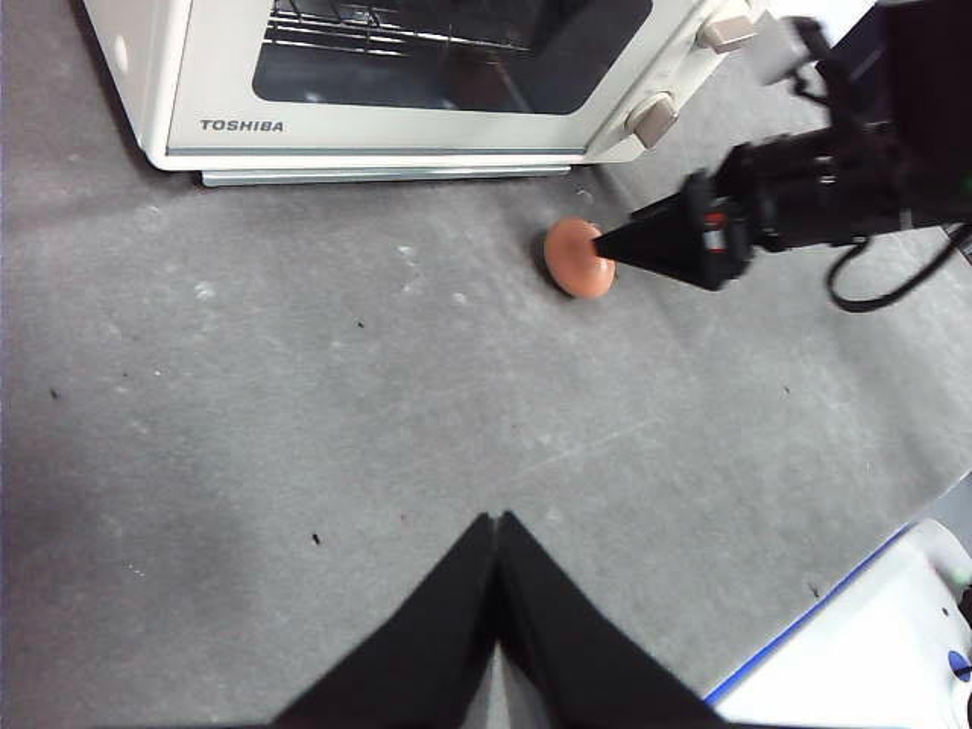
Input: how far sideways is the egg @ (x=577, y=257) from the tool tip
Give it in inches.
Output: Right by 2.1 in
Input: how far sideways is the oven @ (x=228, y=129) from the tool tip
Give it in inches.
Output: Left by 5.2 in
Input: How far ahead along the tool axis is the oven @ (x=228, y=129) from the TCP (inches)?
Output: Around 10.0 in
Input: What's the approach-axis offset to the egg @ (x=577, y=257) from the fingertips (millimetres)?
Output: Around 351 mm
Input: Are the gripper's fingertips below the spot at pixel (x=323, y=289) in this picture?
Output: Yes
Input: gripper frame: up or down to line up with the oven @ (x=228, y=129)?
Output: Up
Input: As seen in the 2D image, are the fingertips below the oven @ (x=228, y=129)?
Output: Yes
